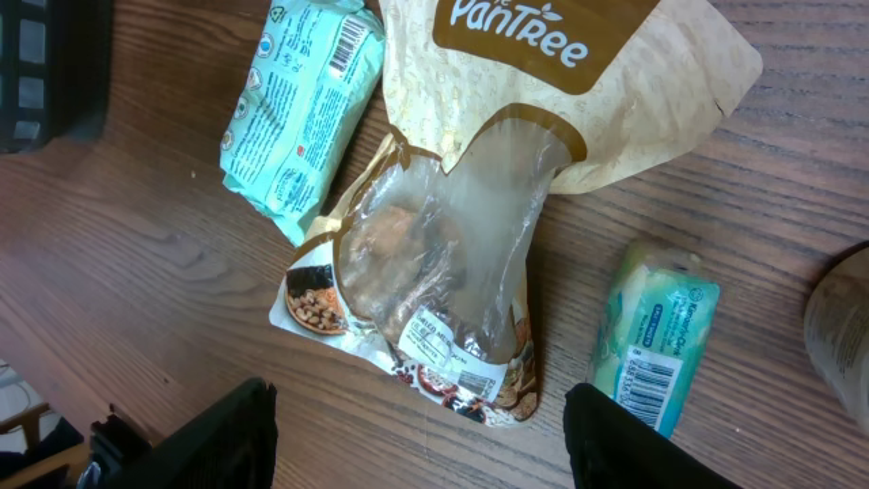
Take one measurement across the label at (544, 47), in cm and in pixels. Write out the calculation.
True size: about 6.4 cm
Endpoints: (440, 47), (622, 47)
Apparent size = 622 - 440 = 182 px
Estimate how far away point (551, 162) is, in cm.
13.6
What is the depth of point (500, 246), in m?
0.157
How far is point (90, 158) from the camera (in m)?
0.374
